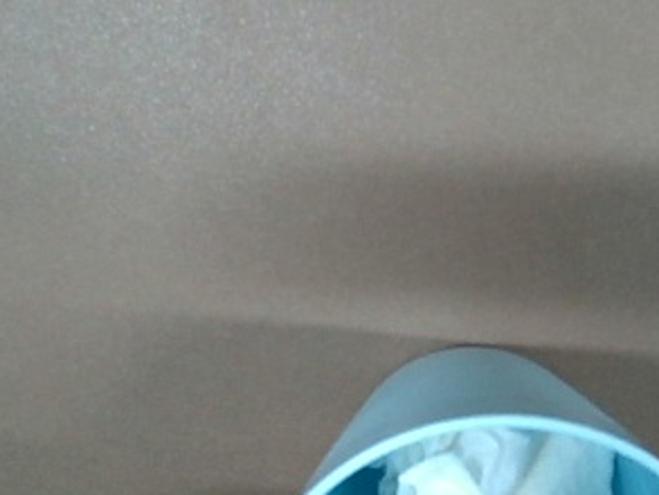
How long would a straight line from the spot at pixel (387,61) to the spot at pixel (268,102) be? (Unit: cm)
Around 3cm.
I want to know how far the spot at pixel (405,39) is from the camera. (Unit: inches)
Around 8in.
